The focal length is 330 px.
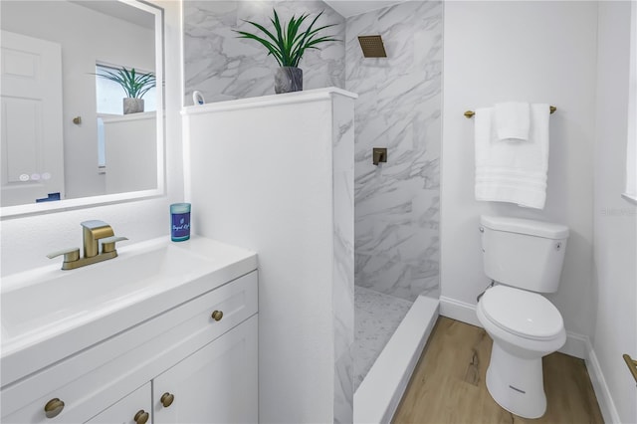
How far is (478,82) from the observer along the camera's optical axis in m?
2.25

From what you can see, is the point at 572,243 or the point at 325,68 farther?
the point at 325,68

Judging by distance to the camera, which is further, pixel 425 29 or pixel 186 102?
pixel 425 29

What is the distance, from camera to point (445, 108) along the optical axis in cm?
240

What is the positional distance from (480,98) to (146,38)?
79.5 inches

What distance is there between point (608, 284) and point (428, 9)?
2.09 m

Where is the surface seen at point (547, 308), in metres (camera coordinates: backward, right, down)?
(-1.73, 1.20, 0.50)

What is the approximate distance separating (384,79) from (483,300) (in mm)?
1783

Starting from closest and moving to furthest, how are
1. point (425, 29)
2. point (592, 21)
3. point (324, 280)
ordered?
point (324, 280), point (592, 21), point (425, 29)

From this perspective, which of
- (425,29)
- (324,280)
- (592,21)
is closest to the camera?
(324,280)

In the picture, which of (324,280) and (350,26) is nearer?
(324,280)

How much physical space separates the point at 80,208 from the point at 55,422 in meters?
0.74

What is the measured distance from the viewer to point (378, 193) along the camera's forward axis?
9.02 ft

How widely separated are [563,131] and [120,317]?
2.44 m

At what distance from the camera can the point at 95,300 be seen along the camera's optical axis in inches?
43.6

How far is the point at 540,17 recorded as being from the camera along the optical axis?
201cm

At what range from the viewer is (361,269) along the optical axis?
114 inches

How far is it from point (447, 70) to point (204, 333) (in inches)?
90.9

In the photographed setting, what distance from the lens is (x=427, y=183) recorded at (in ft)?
8.29

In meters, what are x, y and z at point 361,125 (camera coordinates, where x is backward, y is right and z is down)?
(-2.76, 0.36, -0.72)

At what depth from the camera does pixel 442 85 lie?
7.84 feet

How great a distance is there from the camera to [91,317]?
81 centimetres

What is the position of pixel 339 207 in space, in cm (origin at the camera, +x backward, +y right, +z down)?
(-110, 7, -1)
